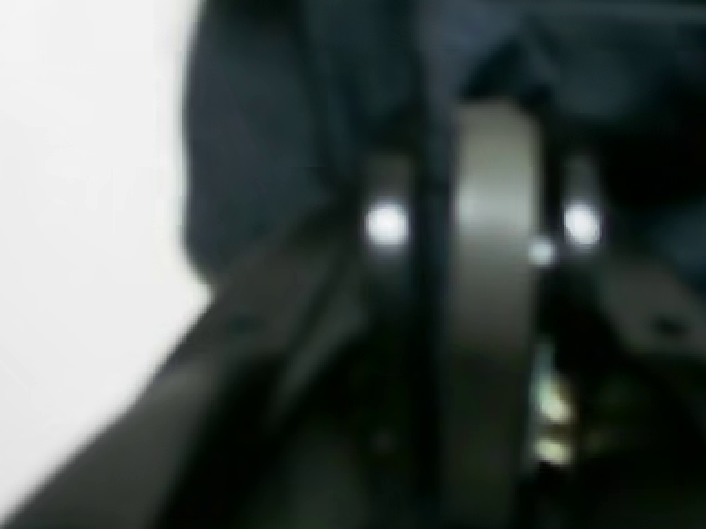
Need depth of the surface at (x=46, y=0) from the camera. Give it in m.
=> Roughly 0.146 m
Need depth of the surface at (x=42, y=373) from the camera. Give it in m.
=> Roughly 0.149 m
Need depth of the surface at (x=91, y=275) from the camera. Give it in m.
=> Roughly 0.147 m
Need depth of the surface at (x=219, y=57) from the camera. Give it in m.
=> Roughly 0.143 m
